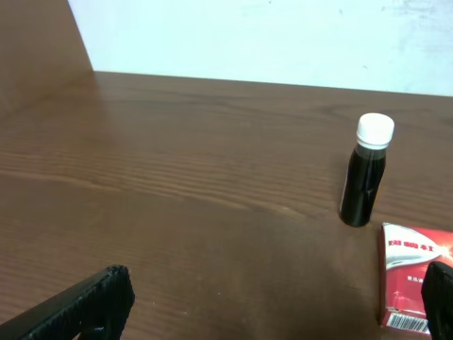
Is the bottle at [376, 124] closer to the left or right edge of the photo?
right
Pushing the bottle at [376, 124] from its left side in the image, would it travel toward the middle or the edge of the photo?
the edge
